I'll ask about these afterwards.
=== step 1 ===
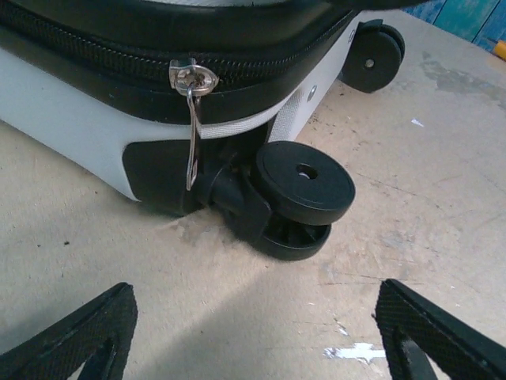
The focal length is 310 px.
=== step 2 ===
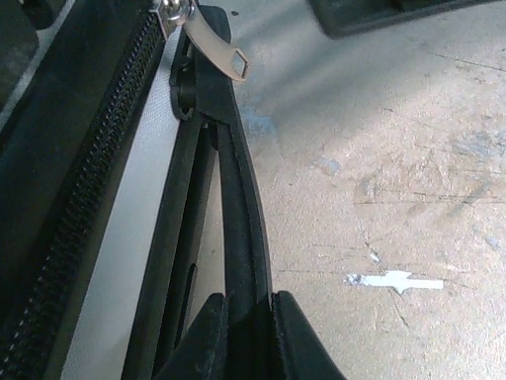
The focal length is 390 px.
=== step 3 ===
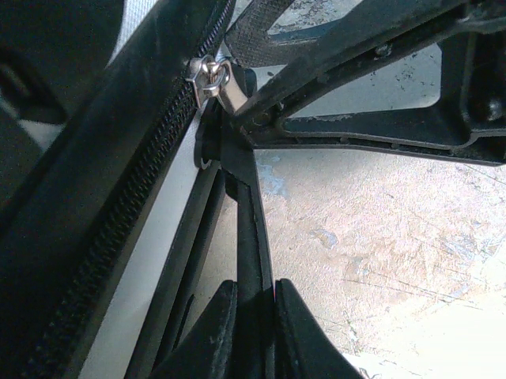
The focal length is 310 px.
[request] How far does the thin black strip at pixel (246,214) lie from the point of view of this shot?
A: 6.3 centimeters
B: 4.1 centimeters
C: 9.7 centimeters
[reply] C
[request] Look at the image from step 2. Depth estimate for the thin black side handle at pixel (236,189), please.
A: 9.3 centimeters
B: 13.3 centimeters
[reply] A
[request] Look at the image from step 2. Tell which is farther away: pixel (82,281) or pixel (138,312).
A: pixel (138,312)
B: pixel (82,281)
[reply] A
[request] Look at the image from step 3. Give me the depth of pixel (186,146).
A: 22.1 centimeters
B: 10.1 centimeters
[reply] B
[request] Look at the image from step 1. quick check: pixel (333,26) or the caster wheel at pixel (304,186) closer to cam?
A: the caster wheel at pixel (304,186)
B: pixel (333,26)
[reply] B
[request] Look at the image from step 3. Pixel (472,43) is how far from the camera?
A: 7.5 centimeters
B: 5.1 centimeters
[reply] A
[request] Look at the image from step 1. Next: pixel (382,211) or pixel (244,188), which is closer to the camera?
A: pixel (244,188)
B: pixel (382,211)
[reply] A
